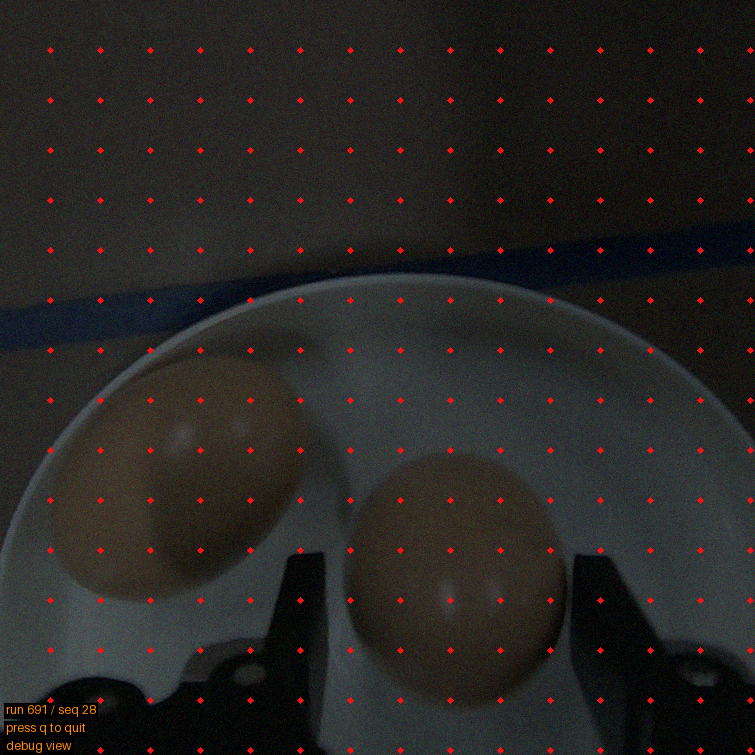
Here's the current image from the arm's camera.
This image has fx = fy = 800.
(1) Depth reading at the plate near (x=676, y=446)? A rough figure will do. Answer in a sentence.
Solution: The plate near (x=676, y=446) sits about 18 centimetres away.
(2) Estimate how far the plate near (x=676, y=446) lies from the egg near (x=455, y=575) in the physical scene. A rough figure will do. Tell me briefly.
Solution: 8 centimetres or so.
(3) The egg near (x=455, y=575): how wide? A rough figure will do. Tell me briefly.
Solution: Just about 4 centimetres.
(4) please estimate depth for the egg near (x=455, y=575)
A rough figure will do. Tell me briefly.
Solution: 13 centimetres.
